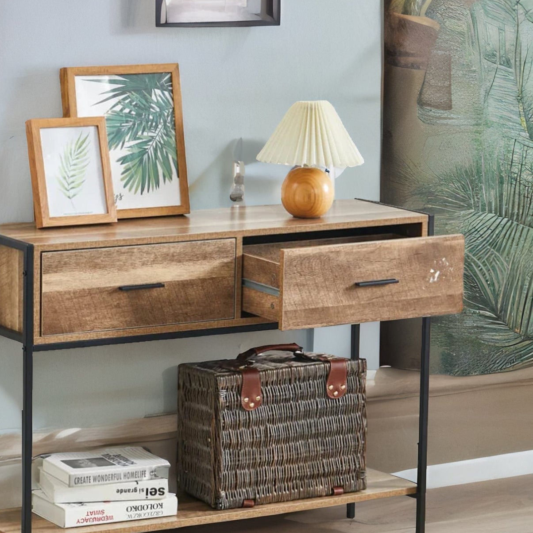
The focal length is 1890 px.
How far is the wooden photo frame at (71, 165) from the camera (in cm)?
440.7
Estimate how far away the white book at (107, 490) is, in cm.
443.8
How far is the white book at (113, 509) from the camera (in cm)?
442.8
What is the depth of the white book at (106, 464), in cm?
451.7
